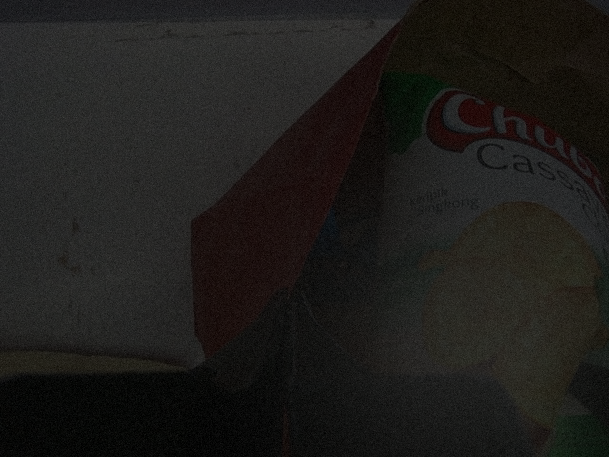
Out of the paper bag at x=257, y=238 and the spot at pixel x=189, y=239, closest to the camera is the paper bag at x=257, y=238.
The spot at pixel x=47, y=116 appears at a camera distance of 34.6 cm.
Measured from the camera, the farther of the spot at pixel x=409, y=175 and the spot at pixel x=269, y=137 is the spot at pixel x=269, y=137.
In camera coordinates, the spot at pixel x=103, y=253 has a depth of 34.5 cm.
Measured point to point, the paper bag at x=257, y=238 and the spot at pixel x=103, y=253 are 23.2 cm apart.
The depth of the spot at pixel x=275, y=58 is 40.8 cm.
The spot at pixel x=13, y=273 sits 32.6 cm from the camera.
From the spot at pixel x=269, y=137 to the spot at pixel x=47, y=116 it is 21.1 cm.
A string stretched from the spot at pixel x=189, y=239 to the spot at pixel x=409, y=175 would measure 24.6 cm.
